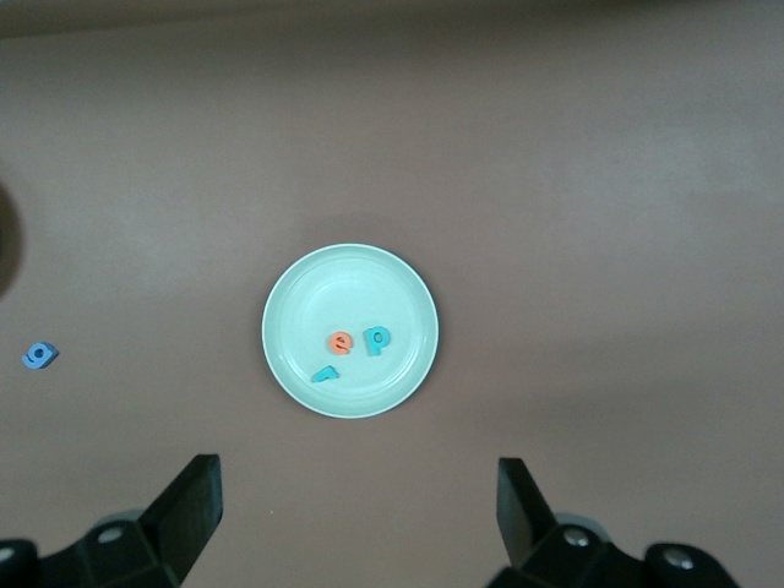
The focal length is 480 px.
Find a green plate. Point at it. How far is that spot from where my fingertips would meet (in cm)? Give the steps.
Where the fingertips would meet: at (363, 468), depth ≈ 16.4 cm
Green plate: at (349, 288), depth ≈ 55.2 cm
Forward = object depth - fingertip depth = 55.2 - 16.4 = 38.8 cm
Right of the fingertips ≈ -4.2 cm
Down from the fingertips ≈ -6.8 cm
Straight-line distance = √(forward² + right² + down²) = √(38.8² + (-4.2)² + (-6.8)²) = 39.6 cm
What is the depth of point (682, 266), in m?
0.566
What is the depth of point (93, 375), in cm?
55.8
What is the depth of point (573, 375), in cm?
57.0
